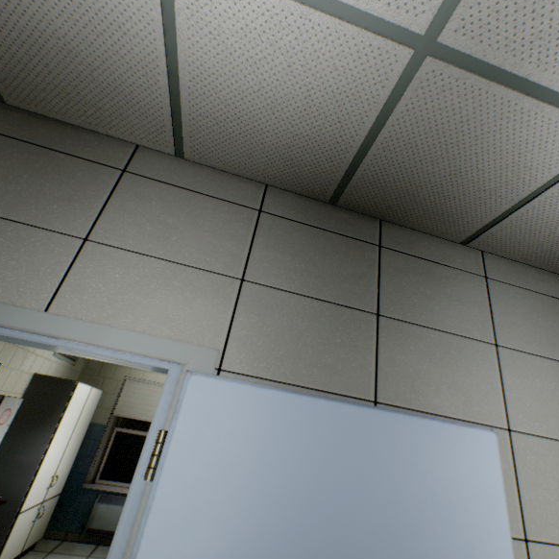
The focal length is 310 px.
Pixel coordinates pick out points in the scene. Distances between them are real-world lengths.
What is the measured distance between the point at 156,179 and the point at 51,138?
2.00ft

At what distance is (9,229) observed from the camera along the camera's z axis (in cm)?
153

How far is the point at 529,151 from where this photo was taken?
4.84 feet

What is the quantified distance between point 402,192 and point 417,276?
54cm

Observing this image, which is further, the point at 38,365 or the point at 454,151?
the point at 38,365

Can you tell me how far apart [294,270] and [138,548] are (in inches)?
53.7

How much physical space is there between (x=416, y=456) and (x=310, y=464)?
472 mm

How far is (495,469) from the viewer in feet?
4.38

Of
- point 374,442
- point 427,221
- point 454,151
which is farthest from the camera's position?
point 427,221

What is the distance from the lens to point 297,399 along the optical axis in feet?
4.44

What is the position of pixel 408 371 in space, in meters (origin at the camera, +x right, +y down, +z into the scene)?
(0.72, 0.51, 1.68)

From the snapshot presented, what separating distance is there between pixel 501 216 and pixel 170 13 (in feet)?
6.74

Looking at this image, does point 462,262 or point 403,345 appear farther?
point 462,262

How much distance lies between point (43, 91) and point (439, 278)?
255 cm

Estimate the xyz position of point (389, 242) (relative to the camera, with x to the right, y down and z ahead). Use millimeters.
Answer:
(742, -247, 2045)

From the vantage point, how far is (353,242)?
1.98 metres

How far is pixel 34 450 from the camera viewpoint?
12.7ft

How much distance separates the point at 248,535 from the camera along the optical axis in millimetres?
1123

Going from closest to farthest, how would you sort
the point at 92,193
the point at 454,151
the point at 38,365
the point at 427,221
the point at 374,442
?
the point at 374,442 → the point at 454,151 → the point at 92,193 → the point at 427,221 → the point at 38,365

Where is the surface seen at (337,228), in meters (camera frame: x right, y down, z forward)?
(0.38, -0.33, 2.00)

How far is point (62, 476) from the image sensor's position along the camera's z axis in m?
4.57

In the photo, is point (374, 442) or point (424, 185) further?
point (424, 185)

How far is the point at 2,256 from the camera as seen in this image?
147 cm
